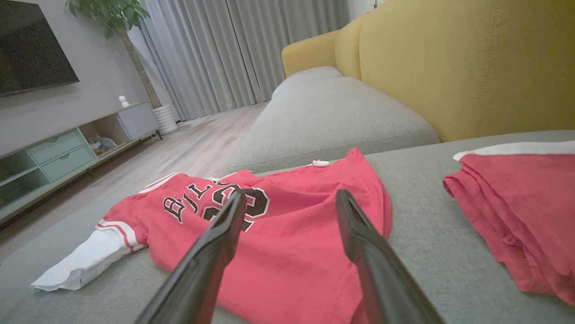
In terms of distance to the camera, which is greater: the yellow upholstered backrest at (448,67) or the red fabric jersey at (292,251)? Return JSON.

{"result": "yellow upholstered backrest"}

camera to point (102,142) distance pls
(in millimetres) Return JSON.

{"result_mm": 2219}

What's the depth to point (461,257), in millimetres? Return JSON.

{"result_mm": 166}

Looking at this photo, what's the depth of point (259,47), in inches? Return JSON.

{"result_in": 125.4}

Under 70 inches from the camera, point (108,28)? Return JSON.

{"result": false}

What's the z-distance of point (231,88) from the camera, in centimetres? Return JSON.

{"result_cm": 347.9}

